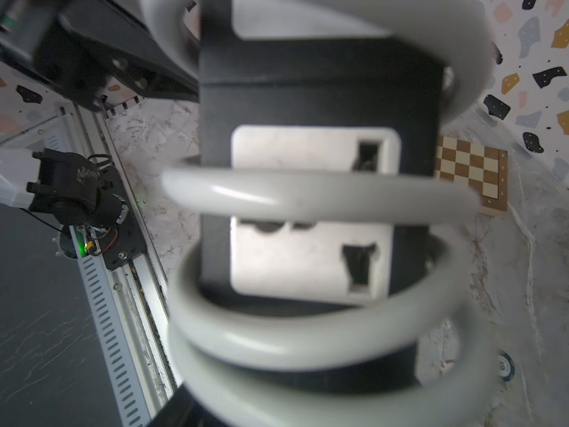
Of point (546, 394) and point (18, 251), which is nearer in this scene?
point (546, 394)

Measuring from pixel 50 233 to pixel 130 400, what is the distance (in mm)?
333

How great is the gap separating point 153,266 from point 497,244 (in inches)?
24.62

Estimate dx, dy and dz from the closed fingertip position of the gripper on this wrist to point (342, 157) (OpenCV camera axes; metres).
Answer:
(0.004, -0.060, -0.049)

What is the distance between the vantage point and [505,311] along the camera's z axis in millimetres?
370

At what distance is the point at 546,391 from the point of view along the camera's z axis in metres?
0.332

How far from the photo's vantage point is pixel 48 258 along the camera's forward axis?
1.555ft

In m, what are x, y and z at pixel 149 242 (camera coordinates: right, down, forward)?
(-0.253, 0.051, 0.468)

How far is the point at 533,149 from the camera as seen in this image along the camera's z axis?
0.465 metres

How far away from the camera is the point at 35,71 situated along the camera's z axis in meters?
0.129

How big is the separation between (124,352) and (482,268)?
2.022 ft

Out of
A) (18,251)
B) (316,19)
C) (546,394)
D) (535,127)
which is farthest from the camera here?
(18,251)

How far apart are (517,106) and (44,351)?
3.185 ft

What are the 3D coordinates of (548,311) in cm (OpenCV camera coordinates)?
(43.4, 15.1, 36.4)

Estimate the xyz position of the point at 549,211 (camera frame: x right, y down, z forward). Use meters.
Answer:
(0.495, -0.003, 0.413)

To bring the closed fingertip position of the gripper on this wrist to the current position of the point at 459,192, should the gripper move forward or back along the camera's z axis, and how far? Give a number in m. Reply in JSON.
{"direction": "back", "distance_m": 0.052}

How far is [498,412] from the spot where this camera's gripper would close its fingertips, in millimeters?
448

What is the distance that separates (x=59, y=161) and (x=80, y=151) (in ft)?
0.771

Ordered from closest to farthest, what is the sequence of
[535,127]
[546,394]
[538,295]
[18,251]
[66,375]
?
[546,394], [538,295], [66,375], [535,127], [18,251]

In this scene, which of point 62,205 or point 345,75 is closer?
point 345,75

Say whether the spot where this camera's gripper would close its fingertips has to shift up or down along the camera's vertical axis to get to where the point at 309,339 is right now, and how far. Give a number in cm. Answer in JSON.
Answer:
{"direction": "up", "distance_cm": 2.7}

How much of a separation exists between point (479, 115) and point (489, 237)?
0.259m

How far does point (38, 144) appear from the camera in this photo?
0.561 meters

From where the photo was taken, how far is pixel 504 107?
0.481 metres

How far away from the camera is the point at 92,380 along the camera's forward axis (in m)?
0.401

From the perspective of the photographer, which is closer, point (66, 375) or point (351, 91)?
point (351, 91)

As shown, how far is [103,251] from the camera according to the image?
17.97 inches
